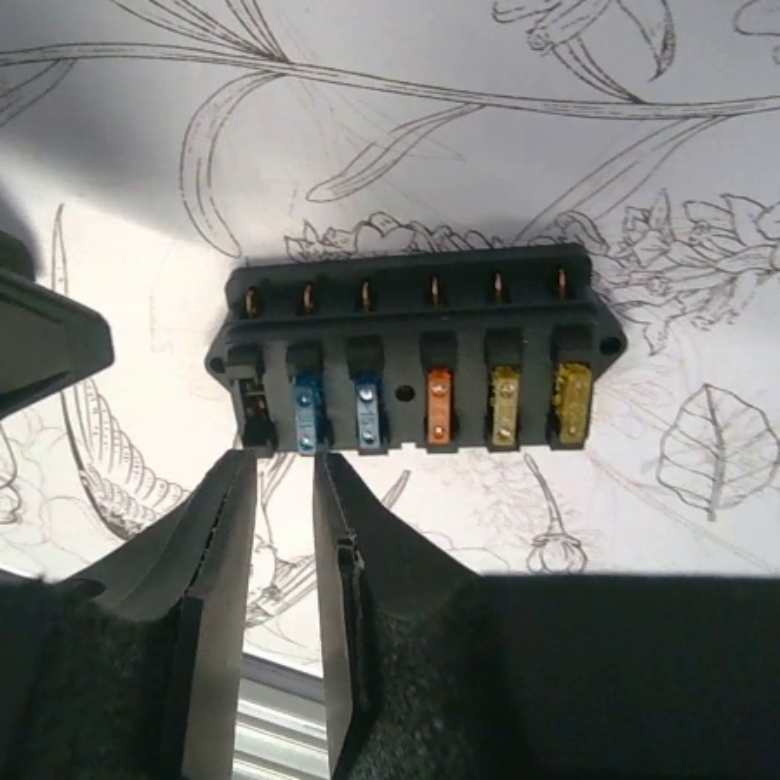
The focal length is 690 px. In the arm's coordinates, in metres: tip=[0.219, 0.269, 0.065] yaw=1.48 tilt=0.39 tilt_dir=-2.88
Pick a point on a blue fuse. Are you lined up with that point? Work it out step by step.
Blue fuse: at (306, 388)
Spot straight below the gripper: (286, 407)
Offset right in the picture ≈ 0.005 m
Offset up in the picture ≈ 0.008 m
Picture right, in the arm's axes = (cos(yaw), sin(yaw)) = (cos(1.48), sin(1.48)) = (0.091, 0.996)
Picture up, in the arm's axes = (-sin(yaw), cos(yaw)) = (-0.996, 0.091)
Move = offset right × picture right + offset up × picture up = 0.005 × (0.091, 0.996) + 0.008 × (-0.996, 0.091) = (-0.008, 0.006) m
Target = tip + move = (0.219, 0.269) + (-0.008, 0.006) = (0.211, 0.275) m
Length of the move = √((-0.008)² + 0.006²) = 0.010 m
Lined up (within 0.02 m)? 0.010 < 0.02, so yes
